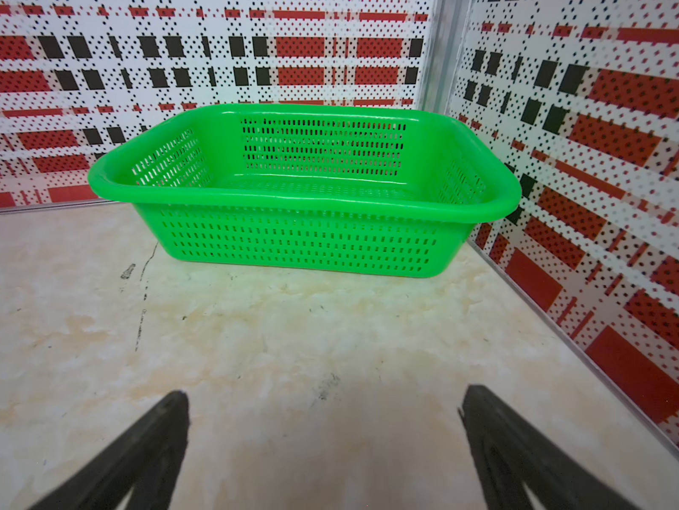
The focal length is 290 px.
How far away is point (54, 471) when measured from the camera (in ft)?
0.518

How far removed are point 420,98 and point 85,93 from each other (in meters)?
0.490

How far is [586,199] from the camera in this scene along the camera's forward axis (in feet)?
0.932

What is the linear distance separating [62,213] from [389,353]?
454 millimetres

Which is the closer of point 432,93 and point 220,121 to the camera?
point 220,121

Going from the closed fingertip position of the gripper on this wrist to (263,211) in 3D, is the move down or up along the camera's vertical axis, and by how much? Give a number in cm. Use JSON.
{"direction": "up", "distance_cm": 8.4}

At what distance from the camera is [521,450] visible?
73mm

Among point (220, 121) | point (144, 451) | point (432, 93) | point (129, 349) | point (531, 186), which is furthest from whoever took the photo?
point (432, 93)

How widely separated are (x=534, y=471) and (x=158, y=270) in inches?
12.91

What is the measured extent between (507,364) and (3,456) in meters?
0.346

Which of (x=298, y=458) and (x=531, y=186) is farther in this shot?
(x=531, y=186)

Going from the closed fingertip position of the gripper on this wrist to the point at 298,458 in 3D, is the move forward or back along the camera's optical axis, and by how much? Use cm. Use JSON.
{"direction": "forward", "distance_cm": 7.9}

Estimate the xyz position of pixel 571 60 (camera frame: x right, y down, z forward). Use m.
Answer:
(0.216, -0.169, 0.279)

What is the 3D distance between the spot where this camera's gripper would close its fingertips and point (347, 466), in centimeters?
10.5

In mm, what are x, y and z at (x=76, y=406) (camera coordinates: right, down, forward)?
(-182, 97, 185)

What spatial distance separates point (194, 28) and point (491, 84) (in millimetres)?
387

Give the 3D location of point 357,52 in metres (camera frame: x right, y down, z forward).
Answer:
(0.026, -0.280, 0.422)

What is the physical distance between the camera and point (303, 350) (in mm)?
232

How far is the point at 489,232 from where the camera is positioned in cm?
40.4

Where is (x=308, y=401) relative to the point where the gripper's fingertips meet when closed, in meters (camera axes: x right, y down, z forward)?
(-0.017, 0.047, 0.106)

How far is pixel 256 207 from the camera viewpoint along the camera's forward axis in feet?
0.772

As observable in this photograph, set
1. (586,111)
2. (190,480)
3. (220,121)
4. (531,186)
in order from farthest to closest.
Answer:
(220,121) → (531,186) → (586,111) → (190,480)

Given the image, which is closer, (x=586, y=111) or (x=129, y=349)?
(x=129, y=349)

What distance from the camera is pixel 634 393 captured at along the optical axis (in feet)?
0.887

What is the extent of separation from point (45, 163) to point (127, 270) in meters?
0.272

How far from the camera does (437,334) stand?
254mm

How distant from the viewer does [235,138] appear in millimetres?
427
